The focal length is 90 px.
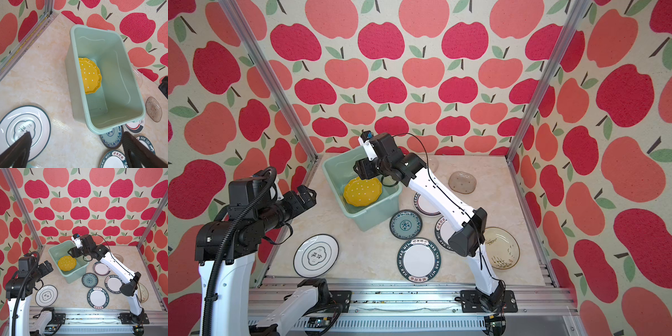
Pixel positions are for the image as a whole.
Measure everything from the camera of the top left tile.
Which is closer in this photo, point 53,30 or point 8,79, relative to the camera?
point 8,79

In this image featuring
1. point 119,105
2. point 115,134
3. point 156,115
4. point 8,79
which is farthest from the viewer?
point 156,115

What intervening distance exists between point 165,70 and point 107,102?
0.513m

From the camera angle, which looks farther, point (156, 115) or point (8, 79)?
point (156, 115)

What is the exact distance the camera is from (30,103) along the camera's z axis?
379 mm

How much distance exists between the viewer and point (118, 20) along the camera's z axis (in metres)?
0.536

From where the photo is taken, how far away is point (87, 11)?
1.777ft

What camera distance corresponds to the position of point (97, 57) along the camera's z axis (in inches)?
22.22

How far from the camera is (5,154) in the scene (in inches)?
2.43

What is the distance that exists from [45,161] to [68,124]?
0.146 metres

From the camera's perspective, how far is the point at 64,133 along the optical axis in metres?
0.406

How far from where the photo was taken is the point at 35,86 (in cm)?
40.7

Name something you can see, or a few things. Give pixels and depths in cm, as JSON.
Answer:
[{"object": "yellow dotted plate", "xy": [90, 75], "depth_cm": 53.0}, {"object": "plastic bin", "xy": [134, 93], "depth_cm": 41.2}]

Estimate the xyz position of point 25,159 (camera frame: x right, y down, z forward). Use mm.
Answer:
(-52, 62, 80)

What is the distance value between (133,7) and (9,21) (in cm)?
56.4

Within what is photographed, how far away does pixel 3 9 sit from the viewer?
29.4 centimetres

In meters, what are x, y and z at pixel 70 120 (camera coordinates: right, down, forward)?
(-0.066, 0.155, 0.431)

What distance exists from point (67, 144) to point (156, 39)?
0.697 m
